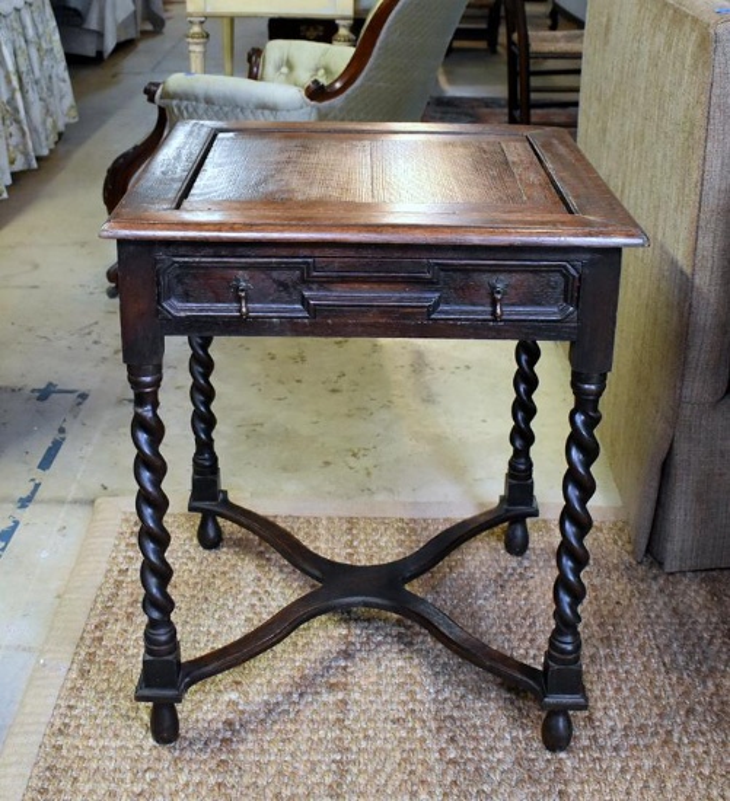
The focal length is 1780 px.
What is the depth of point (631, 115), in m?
3.05
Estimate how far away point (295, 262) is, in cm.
226.2
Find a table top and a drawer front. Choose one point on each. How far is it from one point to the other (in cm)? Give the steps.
Table top: pixel (373, 187), depth ≈ 240.6 cm
Drawer front: pixel (367, 290), depth ≈ 228.0 cm
Offset across the image ≈ 14.8 cm
Depth offset = 240.6 − 228.0 = 12.6 cm
Distance = √(offset across the image² + depth offset²) = √(14.8² + 12.6²) = 19.4 cm
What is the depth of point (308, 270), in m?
2.26
